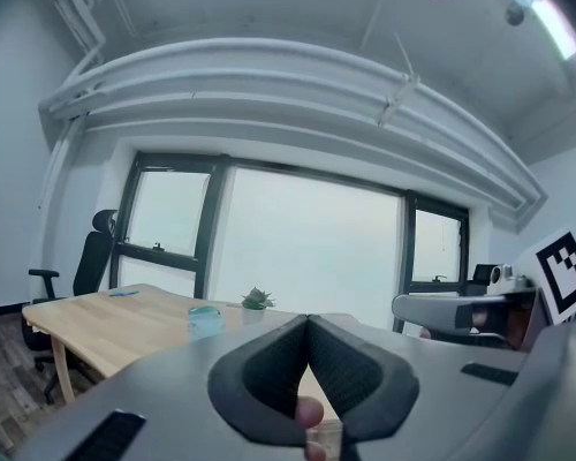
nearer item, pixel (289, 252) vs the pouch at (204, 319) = pouch at (204, 319)
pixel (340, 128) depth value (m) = 1.13
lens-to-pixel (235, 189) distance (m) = 1.40
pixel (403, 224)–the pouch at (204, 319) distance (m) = 1.63
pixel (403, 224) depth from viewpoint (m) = 1.39
